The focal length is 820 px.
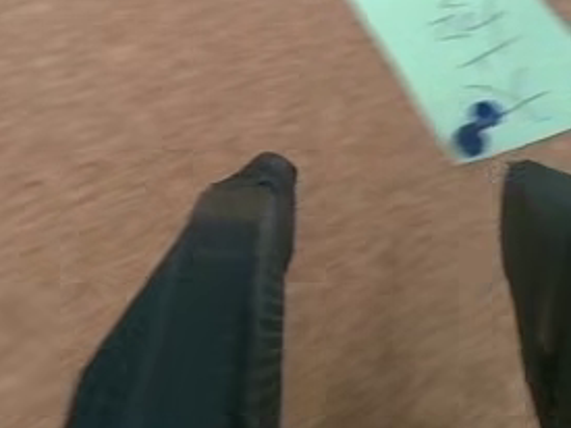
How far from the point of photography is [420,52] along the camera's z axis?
0.202m

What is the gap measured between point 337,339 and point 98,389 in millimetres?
91

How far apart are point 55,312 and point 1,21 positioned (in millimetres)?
83

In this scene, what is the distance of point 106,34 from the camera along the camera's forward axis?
0.657 ft

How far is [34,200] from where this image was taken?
0.564 ft

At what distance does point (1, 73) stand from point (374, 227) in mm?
94

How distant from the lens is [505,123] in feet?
0.623

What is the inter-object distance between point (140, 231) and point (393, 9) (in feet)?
0.300

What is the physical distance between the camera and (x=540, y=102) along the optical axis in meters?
0.194

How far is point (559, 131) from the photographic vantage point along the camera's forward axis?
190 mm

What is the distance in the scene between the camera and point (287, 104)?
190 millimetres

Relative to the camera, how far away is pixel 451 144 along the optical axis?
185mm

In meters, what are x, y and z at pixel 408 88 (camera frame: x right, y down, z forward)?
(0.030, -0.030, 0.195)

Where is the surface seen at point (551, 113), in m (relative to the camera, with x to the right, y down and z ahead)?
(0.064, -0.024, 0.192)

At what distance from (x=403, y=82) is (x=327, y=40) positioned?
0.023m

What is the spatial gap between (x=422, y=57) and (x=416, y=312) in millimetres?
72

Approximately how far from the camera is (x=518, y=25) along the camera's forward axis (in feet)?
0.688

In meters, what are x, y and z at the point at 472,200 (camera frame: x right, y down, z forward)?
(0.041, -0.003, 0.177)
